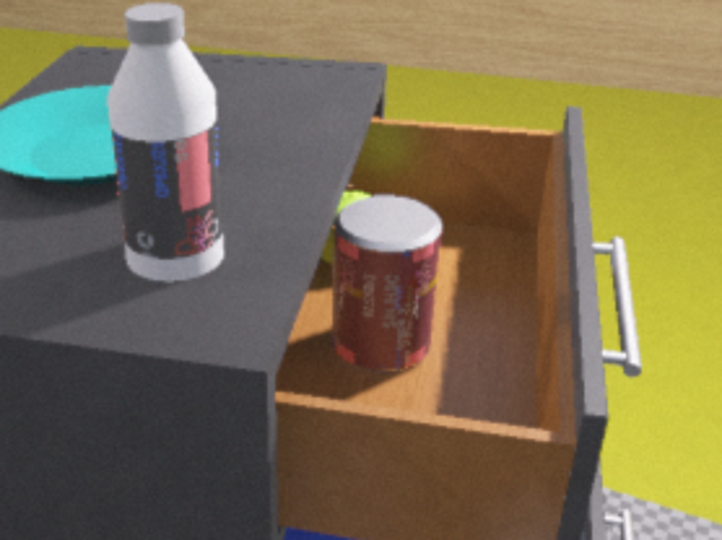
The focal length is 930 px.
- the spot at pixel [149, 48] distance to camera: 47.4 centimetres
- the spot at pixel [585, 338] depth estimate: 53.2 centimetres
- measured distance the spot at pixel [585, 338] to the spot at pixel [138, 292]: 25.0 centimetres
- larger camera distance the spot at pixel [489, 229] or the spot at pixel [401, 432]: the spot at pixel [489, 229]
